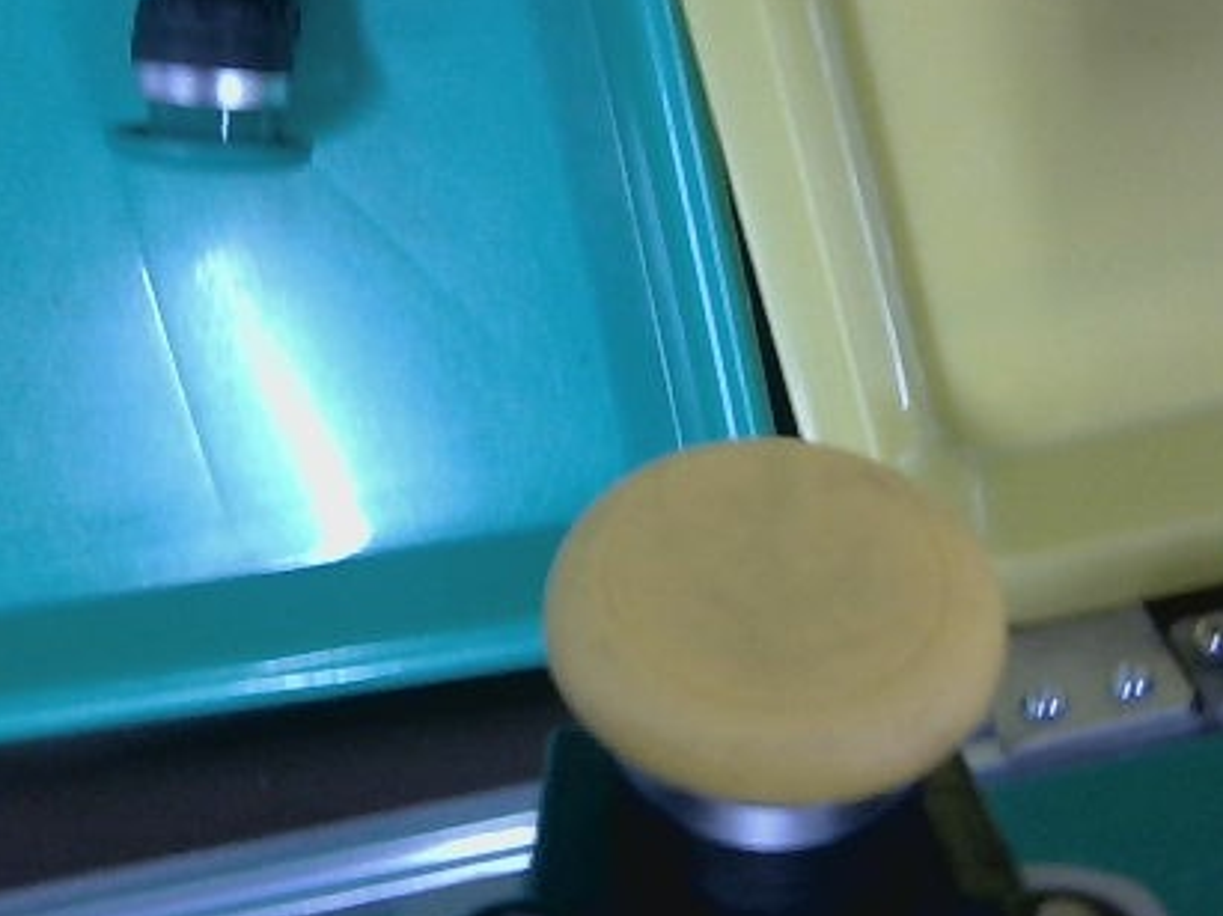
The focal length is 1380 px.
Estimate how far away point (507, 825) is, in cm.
26.2
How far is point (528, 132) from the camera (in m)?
0.28
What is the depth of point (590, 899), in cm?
12.1
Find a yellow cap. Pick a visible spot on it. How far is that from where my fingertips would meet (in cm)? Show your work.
Where the fingertips would meet: pixel (753, 823), depth ≈ 16.0 cm
Yellow cap: pixel (772, 620), depth ≈ 12.3 cm
Forward = object depth - fingertip depth = 12.3 - 16.0 = -3.7 cm
Right of the fingertips ≈ -0.1 cm
Down from the fingertips ≈ -3.2 cm
Total distance = √(forward² + right² + down²) = √((-3.7)² + (-0.1)² + (-3.2)²) = 4.9 cm
